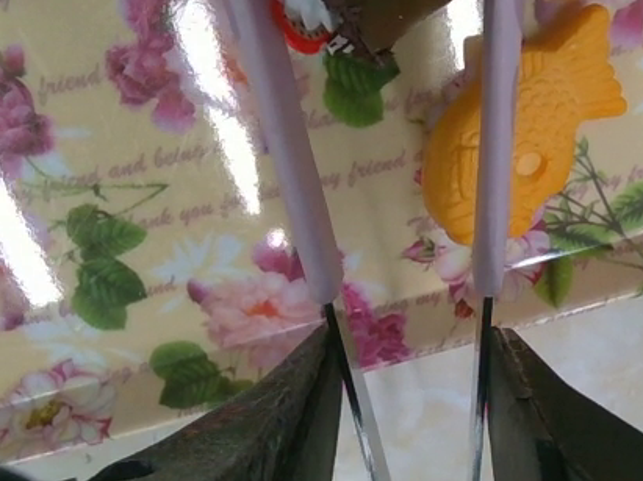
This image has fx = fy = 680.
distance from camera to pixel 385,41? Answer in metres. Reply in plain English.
Pixel 385,41 appears at a camera distance of 0.139 metres.

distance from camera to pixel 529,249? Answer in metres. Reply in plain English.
Pixel 529,249 appears at a camera distance of 0.184 metres.

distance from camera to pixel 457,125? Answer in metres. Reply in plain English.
Pixel 457,125 appears at a camera distance of 0.155 metres.

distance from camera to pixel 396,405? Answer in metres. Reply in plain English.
Pixel 396,405 appears at a camera distance of 0.210 metres.

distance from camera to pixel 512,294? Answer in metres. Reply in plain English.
Pixel 512,294 appears at a camera distance of 0.183 metres.

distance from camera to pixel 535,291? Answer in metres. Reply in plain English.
Pixel 535,291 appears at a camera distance of 0.181 metres.

